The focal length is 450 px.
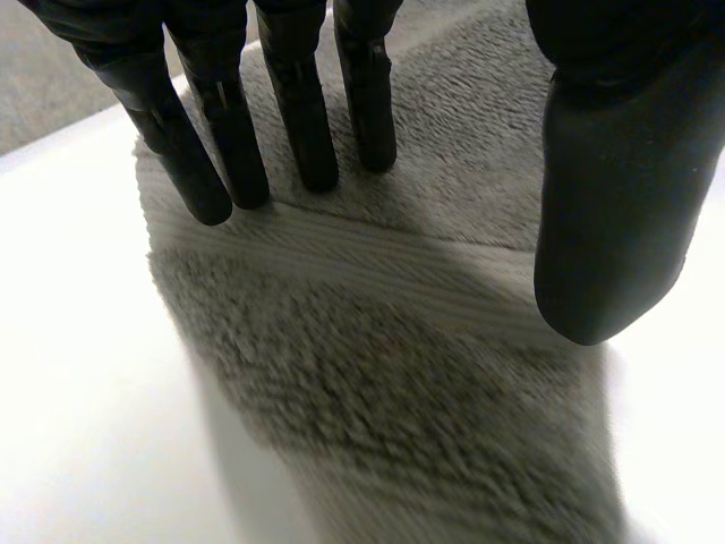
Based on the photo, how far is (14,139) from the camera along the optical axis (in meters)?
0.583

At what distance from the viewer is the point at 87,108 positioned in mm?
606

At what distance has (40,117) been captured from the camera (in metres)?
0.585

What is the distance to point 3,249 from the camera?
0.816ft

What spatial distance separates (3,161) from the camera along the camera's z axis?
0.524 metres

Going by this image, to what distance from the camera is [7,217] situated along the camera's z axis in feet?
0.923

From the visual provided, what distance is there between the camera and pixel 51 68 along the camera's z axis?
1.868 ft

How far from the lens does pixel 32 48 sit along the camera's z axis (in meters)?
0.552
